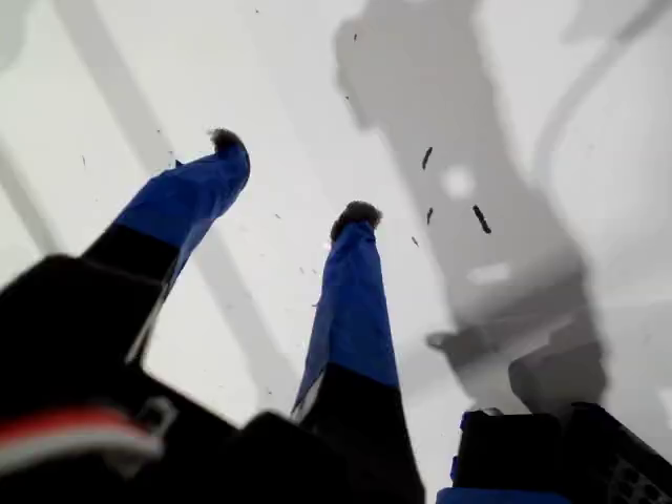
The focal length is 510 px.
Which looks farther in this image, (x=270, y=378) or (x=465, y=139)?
(x=270, y=378)

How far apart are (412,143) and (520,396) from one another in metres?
0.15

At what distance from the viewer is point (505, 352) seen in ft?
0.87

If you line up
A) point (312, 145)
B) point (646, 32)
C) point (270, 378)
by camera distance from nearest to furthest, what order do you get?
point (646, 32), point (312, 145), point (270, 378)

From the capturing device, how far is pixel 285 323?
1.052 feet

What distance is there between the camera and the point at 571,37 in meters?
0.19

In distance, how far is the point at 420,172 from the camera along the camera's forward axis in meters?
0.24

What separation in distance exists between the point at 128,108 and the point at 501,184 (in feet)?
0.67

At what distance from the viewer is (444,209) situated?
240 millimetres

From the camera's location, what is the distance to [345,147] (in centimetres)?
24.6

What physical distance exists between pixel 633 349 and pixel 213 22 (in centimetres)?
24.6

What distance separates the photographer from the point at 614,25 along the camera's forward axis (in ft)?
0.59

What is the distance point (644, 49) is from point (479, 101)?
0.191ft

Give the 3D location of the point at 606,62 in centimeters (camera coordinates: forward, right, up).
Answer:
(18.7, 9.8, 6.8)

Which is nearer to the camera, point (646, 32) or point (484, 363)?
point (646, 32)

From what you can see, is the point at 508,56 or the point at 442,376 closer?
the point at 508,56

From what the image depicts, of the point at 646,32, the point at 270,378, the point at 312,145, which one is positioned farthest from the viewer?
the point at 270,378

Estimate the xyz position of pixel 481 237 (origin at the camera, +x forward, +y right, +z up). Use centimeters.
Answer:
(23.9, 6.9, 0.7)

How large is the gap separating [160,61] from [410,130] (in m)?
0.14

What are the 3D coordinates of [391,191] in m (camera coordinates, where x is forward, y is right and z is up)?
(0.247, 0.028, 0.029)

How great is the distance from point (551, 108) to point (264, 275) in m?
0.18

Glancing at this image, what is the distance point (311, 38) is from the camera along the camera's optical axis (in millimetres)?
228

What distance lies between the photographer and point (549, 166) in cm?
21.2
